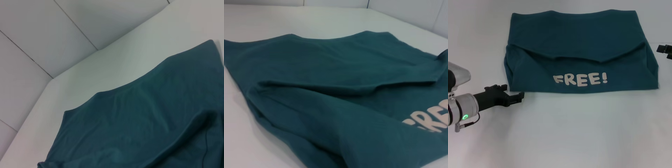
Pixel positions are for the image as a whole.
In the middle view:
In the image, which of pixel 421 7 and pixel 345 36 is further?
pixel 421 7

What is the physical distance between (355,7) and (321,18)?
0.36 m

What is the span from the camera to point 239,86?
1.068 feet

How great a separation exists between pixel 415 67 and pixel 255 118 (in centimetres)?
36.3

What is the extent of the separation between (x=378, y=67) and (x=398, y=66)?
51 mm

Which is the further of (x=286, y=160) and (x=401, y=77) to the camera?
(x=401, y=77)

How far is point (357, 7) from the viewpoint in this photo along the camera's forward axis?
1.06 m

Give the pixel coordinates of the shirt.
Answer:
[329,105]

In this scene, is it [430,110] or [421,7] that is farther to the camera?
[421,7]

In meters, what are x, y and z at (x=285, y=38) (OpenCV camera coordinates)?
(-0.117, -0.113, 0.517)

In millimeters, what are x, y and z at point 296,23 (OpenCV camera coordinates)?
(-114, -192, 663)

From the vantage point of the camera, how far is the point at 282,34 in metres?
0.56

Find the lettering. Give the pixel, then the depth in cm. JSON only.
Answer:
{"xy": [431, 120], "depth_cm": 31.5}

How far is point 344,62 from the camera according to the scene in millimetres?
453

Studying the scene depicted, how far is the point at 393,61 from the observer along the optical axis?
50.0 cm

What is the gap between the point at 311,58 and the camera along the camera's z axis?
1.466 ft

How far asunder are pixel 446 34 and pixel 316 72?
65.1 centimetres

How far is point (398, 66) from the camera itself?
1.578ft

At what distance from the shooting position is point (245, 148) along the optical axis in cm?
22.8
